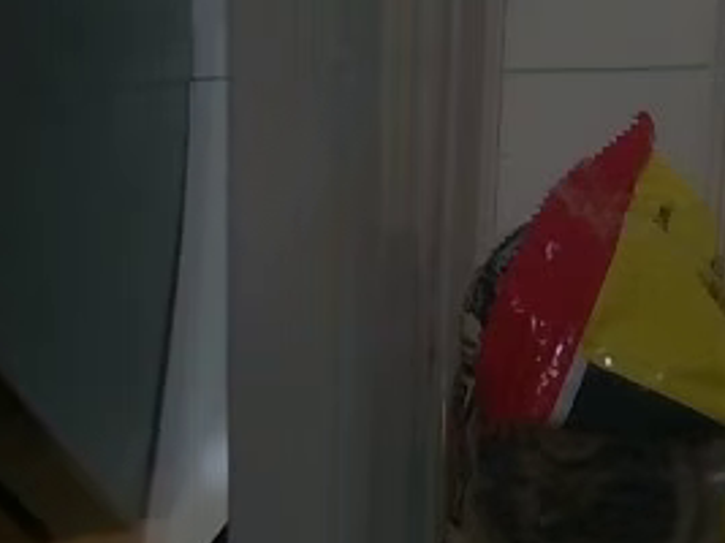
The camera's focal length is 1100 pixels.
depth of the spot at (44, 522)
Answer in centimetres.
approximately 89.0 centimeters

Which is nearer to us in this shot, the spot at (6, 528) or the spot at (329, 50)?
the spot at (329, 50)

Any idea how far the spot at (6, 528) is from the spot at (120, 457) (centimetres)?
approximately 9.6 centimeters

